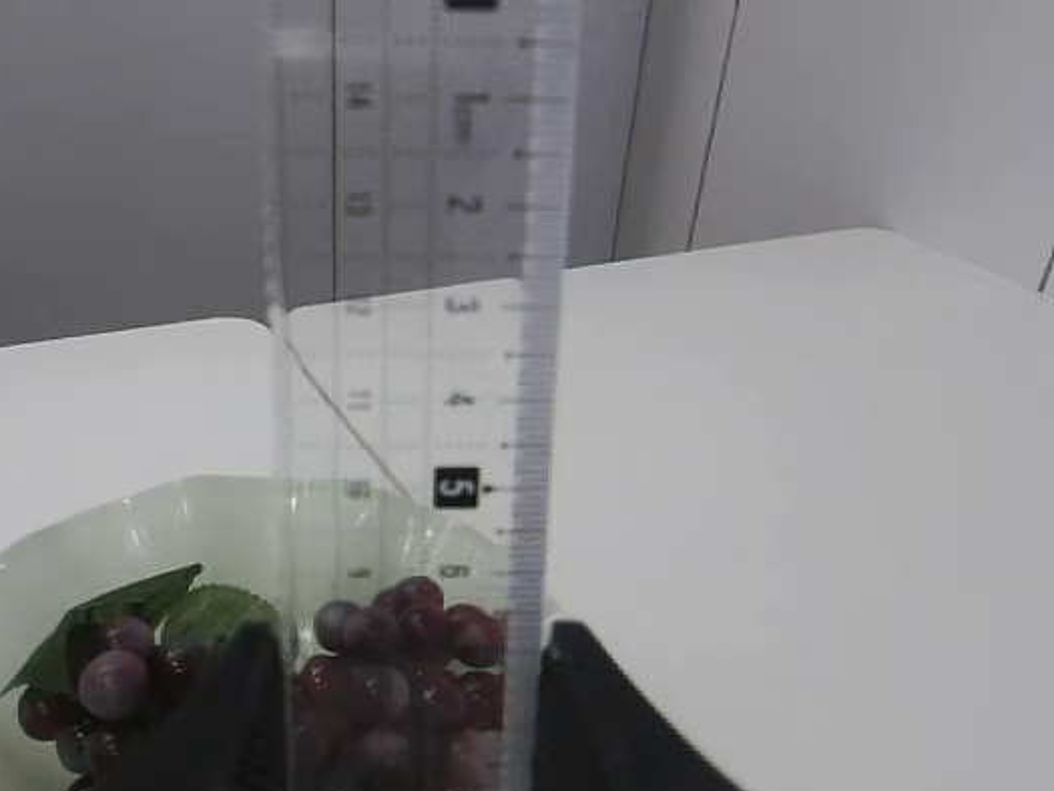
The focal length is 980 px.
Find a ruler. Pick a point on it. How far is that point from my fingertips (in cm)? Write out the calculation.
Where the fingertips would meet: pixel (406, 649), depth ~ 12.1 cm
Ruler: pixel (422, 111), depth ~ 9.8 cm
Forward = object depth - fingertip depth = 9.8 - 12.1 = -2.3 cm
Right of the fingertips ~ 0.2 cm
Down from the fingertips ~ -5.8 cm
Straight-line distance = sqrt(forward**2 + right**2 + down**2) = sqrt((-2.3)**2 + 0.2**2 + (-5.8)**2) = 6.2 cm
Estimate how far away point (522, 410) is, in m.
0.105
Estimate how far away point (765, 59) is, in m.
1.051
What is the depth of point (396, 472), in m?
0.107
